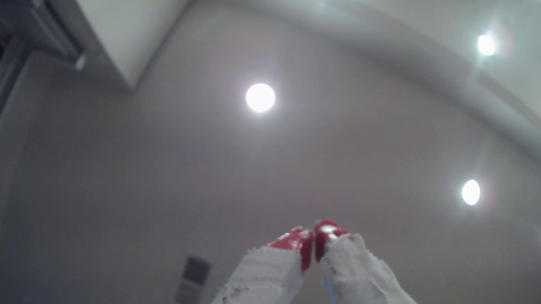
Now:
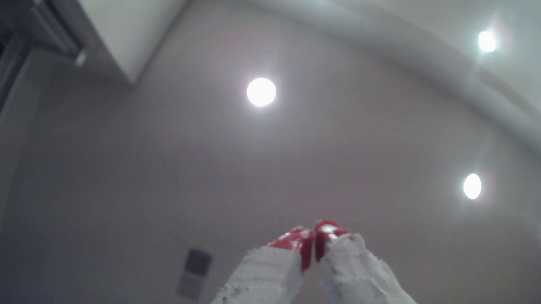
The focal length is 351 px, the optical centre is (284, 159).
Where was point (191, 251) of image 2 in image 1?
[190, 259]
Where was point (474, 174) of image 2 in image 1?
[473, 180]
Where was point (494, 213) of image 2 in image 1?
[493, 217]
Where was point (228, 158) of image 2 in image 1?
[227, 163]
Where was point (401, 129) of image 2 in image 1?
[400, 134]
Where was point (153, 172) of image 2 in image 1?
[152, 176]
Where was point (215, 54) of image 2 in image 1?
[214, 58]
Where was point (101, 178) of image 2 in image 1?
[100, 182]
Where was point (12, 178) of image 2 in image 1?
[12, 181]
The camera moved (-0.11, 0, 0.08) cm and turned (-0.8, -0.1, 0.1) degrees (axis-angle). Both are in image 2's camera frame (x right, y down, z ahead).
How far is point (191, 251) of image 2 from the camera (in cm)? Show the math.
In image 1: (190, 259)
Lens distortion: too large to triangulate
Depth ≈ 95.2 cm
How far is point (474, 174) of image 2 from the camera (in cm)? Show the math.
In image 1: (473, 180)
Lens distortion: too large to triangulate
Depth ≈ 110.2 cm
